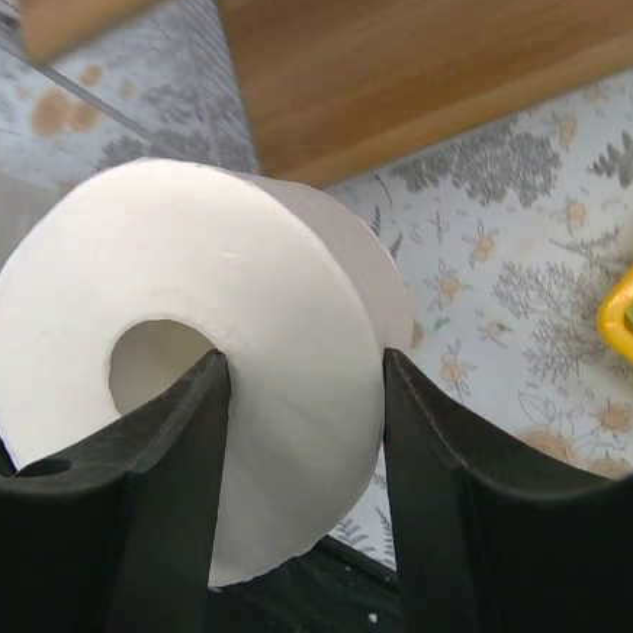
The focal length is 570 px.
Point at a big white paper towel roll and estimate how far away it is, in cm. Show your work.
Position in the image: (167, 262)
Endpoints: (25, 240), (375, 454)
Span in the image = √((375 − 25)² + (454 − 240)²) = 410 px
Actual span ≈ 10.3 cm
Depth = focal length × actual span ÷ span in the image = 570 × 10.3 ÷ 410 = 14.3 cm
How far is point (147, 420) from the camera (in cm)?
9.5
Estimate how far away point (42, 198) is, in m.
0.47
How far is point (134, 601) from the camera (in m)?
0.07
